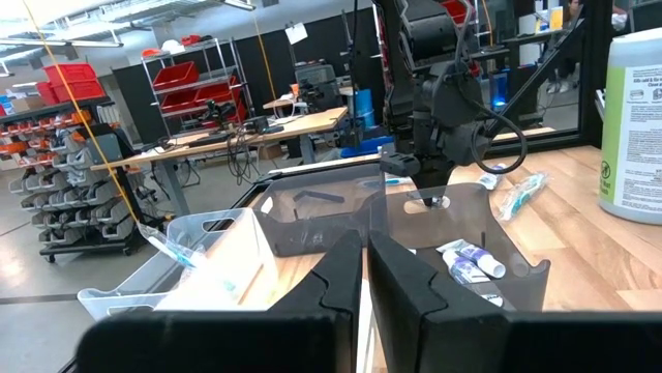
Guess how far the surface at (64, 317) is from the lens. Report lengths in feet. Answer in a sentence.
From where the picture was taken, the surface at (64, 317) is about 6.6 feet away.

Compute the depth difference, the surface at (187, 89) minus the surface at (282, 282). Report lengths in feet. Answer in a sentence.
Relative to the surface at (282, 282), the surface at (187, 89) is further back by 14.0 feet.

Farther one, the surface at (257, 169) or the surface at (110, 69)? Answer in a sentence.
Comparing the surface at (110, 69) and the surface at (257, 169), the more distant object is the surface at (110, 69).

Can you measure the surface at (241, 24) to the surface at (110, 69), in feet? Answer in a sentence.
Measured point to point, the surface at (241, 24) and the surface at (110, 69) are 7.0 feet apart.

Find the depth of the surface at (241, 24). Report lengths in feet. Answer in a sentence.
From the viewpoint of this photo, the surface at (241, 24) is 15.0 feet away.

